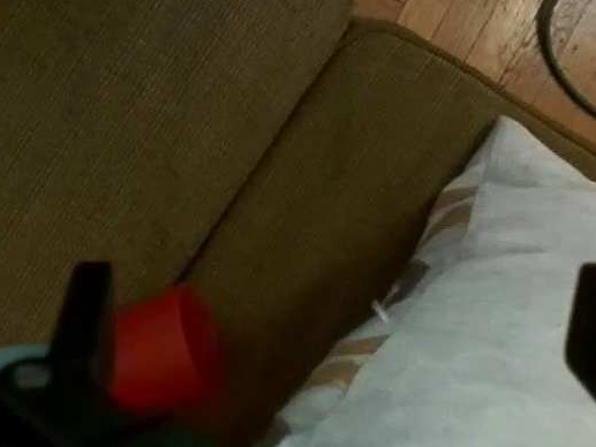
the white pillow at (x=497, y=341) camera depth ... 477mm.
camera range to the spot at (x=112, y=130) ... 576mm.
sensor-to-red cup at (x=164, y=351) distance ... 542mm.
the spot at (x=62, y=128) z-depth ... 569mm.
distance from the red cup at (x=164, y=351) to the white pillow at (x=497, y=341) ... 204mm.
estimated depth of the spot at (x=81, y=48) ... 569mm.
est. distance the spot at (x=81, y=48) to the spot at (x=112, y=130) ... 60mm.
